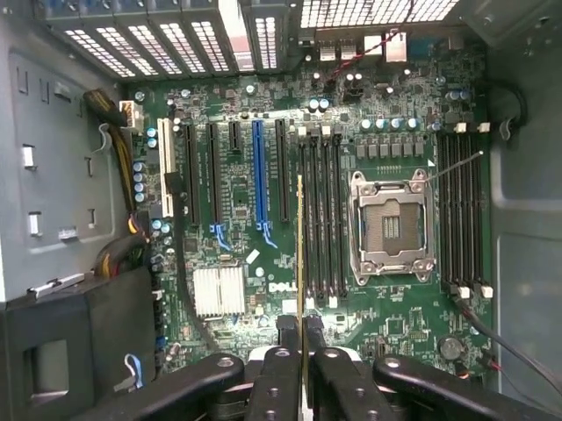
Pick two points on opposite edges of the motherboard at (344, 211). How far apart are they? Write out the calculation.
Actual size ≈ 30.7 cm
Opposite edges: (151, 220), (488, 206)
Size in pixels = √((488 - 151)² + (220 - 206)²) = 337 px
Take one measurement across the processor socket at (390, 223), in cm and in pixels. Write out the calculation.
Actual size ≈ 8.4 cm
Opposite edges: (389, 181), (393, 274)
Size in pixels = √((393 - 389)² + (274 - 181)²) = 93 px
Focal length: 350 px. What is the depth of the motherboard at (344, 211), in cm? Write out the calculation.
Depth = focal length · actual size / size in pixels = 350 · 30.7 / 337 = 31.9 cm
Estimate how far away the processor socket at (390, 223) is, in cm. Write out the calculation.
Depth = focal length · actual size / size in pixels = 350 · 8.4 / 93 = 31.6 cm
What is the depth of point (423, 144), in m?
0.31
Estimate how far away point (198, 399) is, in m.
0.09
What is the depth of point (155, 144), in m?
0.31
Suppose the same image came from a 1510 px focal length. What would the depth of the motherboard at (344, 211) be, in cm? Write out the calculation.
Depth = focal length · actual size / size in pixels = 1510 · 30.7 / 337 = 137.6 cm
